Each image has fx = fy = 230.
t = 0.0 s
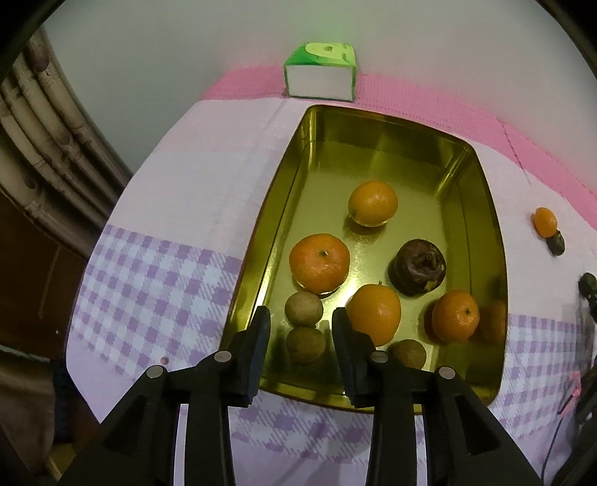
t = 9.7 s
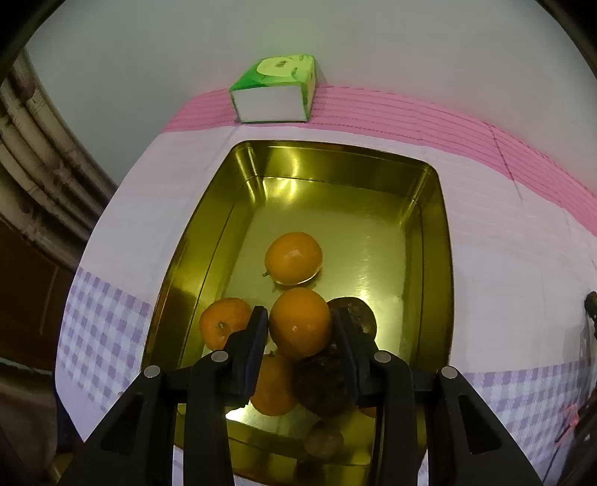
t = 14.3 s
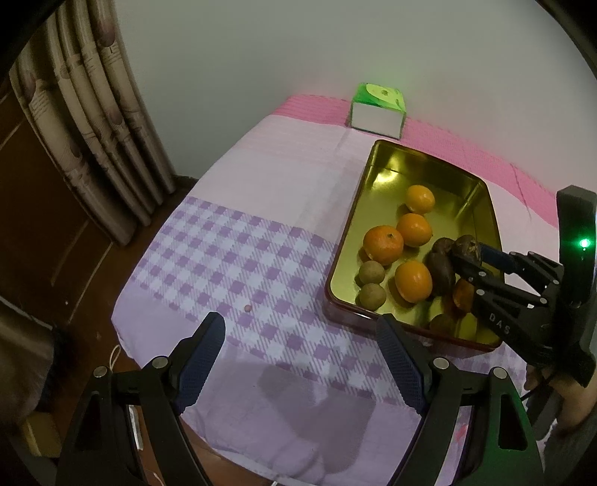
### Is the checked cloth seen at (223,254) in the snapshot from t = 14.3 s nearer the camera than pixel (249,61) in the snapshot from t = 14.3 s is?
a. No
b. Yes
b. Yes

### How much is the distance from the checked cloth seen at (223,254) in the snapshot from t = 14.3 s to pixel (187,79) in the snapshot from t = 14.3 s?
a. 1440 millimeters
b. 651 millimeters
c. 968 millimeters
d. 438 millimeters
b. 651 millimeters

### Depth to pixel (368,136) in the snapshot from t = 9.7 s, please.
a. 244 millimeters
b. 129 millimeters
a. 244 millimeters

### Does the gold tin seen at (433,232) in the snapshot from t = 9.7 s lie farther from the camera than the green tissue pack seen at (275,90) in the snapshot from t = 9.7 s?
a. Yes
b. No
b. No

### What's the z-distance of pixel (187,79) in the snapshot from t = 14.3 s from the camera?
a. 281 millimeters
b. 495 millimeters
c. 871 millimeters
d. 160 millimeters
b. 495 millimeters

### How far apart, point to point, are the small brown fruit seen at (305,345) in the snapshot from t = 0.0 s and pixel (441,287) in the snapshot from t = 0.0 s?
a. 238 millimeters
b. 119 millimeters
b. 119 millimeters

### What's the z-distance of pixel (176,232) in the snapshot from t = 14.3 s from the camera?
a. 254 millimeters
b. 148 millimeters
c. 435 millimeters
a. 254 millimeters

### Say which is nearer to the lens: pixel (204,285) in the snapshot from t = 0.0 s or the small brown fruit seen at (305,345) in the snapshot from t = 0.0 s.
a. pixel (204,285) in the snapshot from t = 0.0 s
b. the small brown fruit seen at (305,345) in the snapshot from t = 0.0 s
b. the small brown fruit seen at (305,345) in the snapshot from t = 0.0 s

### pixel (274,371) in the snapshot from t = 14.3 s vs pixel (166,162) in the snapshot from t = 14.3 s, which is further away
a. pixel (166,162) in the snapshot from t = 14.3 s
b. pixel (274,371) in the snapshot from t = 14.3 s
a. pixel (166,162) in the snapshot from t = 14.3 s

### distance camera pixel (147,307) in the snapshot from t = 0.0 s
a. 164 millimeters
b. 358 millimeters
a. 164 millimeters

